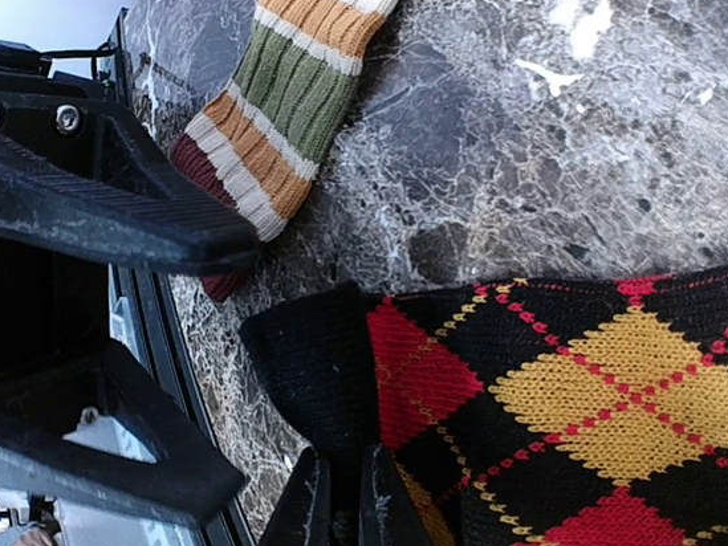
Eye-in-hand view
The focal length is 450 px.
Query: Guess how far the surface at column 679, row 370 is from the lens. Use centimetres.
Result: 6.5
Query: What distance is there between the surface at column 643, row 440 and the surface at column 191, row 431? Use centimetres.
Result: 8.7
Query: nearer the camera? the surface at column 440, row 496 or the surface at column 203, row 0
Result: surface at column 440, row 496
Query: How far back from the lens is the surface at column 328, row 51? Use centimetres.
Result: 14.0
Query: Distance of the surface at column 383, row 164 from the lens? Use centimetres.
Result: 12.7
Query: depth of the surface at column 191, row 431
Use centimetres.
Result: 8.5
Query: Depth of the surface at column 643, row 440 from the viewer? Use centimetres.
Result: 6.8
